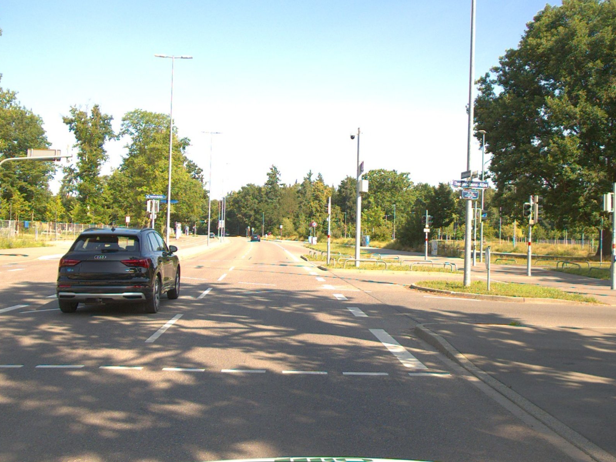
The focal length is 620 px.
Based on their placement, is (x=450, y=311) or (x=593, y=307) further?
(x=593, y=307)

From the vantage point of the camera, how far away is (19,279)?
20.1m

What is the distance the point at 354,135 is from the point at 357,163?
1.26 m

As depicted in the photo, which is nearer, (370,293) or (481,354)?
(481,354)

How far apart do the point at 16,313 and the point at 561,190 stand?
150ft

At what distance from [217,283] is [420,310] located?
25.4ft

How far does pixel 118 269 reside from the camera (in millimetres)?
10540

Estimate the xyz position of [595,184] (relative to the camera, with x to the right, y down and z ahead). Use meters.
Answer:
(20.18, -3.10, 44.29)

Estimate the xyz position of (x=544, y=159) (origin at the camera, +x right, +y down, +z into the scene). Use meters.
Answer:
(16.55, -4.76, 44.00)

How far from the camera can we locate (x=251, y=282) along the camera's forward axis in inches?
775

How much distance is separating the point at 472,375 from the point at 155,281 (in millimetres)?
6628

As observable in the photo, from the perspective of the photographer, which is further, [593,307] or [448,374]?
[593,307]

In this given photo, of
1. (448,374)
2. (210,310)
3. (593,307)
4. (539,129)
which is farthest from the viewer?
(539,129)

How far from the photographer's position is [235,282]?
774 inches

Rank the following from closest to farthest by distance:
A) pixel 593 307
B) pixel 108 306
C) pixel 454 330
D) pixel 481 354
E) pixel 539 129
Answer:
pixel 481 354 → pixel 454 330 → pixel 108 306 → pixel 593 307 → pixel 539 129

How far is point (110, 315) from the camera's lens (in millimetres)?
11296

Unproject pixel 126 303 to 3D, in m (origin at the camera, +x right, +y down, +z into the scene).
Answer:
(-3.09, 1.18, 10.52)

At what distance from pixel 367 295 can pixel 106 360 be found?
9396 mm

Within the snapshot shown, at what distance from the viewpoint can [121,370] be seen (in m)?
6.78

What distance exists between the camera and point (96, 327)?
9758 mm

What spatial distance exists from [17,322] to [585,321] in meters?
10.5

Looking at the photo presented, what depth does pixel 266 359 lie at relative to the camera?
7744 mm

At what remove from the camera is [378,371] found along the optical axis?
23.3 feet
